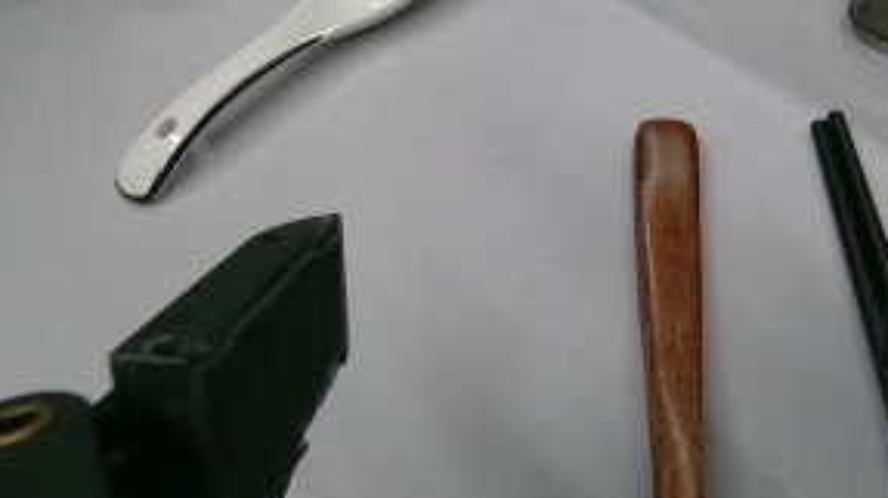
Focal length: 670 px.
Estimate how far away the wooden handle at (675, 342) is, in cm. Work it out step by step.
True size ≈ 1.1 cm
Edges: (644, 344), (700, 342)
Size in pixels = √((700 − 644)² + (344 − 342)²) = 56 px
Depth = focal length × true size / size in pixels = 670 × 1.1 / 56 = 13.2 cm
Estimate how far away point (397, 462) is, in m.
0.13
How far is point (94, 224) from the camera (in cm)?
17.5
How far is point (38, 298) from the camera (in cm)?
16.2
